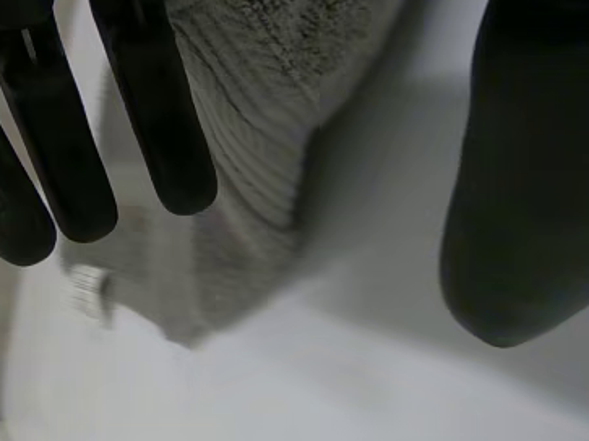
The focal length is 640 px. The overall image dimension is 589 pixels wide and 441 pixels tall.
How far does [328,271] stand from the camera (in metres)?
0.241

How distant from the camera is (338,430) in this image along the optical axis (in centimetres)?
22.3

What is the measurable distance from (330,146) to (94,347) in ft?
0.888

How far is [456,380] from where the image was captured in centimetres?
18.8

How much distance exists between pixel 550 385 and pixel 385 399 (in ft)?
0.189

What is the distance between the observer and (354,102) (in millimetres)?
244

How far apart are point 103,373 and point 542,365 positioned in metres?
0.321

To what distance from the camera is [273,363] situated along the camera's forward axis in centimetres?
26.1

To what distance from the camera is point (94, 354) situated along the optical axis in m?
0.437

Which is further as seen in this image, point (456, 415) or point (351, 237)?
point (351, 237)

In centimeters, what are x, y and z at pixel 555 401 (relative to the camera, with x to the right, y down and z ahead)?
(6.5, 4.5, 16.3)

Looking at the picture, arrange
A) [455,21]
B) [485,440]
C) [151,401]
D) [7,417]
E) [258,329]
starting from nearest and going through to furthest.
[485,440] → [455,21] → [258,329] → [151,401] → [7,417]

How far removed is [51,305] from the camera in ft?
1.813

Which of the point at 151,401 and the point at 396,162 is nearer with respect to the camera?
the point at 396,162

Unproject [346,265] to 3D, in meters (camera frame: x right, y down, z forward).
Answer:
(0.018, 0.017, 0.234)

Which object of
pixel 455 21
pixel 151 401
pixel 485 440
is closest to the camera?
pixel 485 440

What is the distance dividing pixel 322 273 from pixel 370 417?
0.058 meters

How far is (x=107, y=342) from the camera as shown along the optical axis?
1.375 ft

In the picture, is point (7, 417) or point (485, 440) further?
point (7, 417)

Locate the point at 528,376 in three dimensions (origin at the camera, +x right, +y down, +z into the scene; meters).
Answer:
(0.060, 0.041, 0.170)

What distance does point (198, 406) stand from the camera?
0.304m

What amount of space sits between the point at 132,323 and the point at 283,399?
16.9 cm

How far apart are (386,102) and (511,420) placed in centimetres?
11.3
